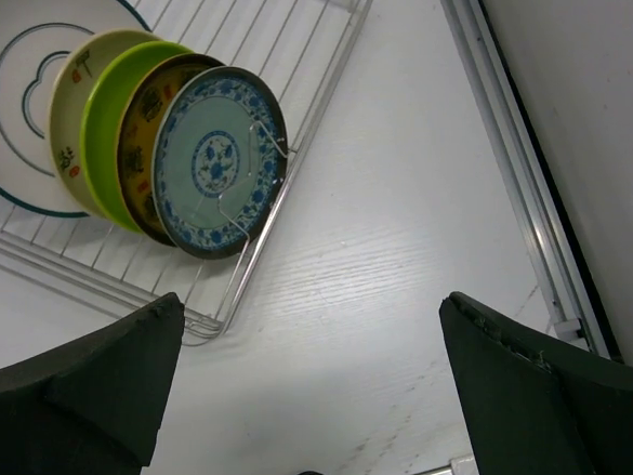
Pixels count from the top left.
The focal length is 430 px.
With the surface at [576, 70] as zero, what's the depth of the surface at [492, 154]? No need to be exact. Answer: Depth-wise, the surface at [492, 154] exceeds the surface at [576, 70] by 0.07 m.
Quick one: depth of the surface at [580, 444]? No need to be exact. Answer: From the lens, the surface at [580, 444] is about 0.07 m away.
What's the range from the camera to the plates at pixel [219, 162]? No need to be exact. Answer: The z-distance from the camera to the plates at pixel [219, 162] is 0.33 m.
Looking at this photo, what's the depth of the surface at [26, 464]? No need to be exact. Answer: The image puts the surface at [26, 464] at a depth of 0.07 m.
